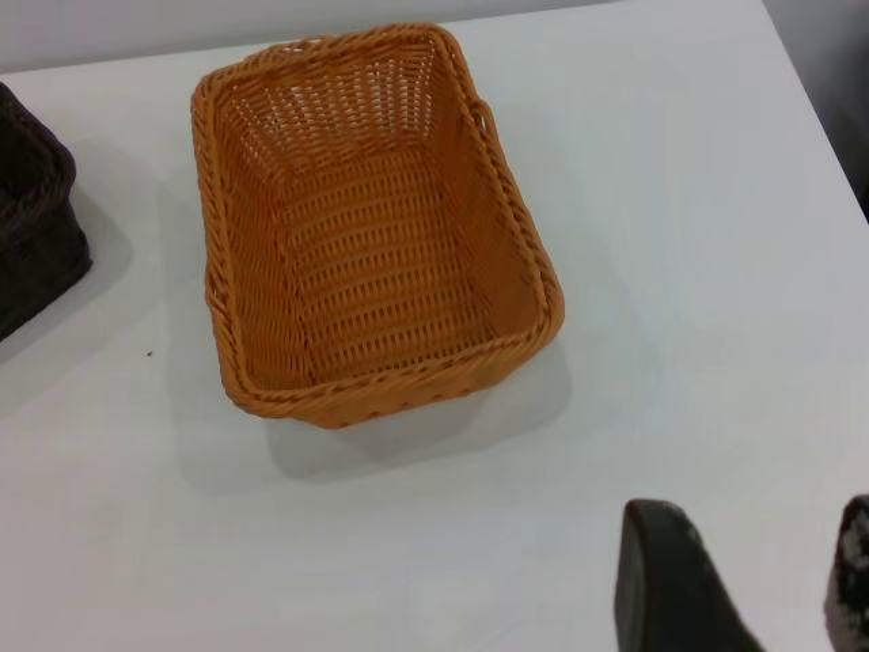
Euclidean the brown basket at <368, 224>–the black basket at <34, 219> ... 21.9 centimeters
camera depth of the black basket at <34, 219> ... 53.2 centimeters
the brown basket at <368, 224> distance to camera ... 60.0 centimeters
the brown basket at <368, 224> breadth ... 19.1 centimeters
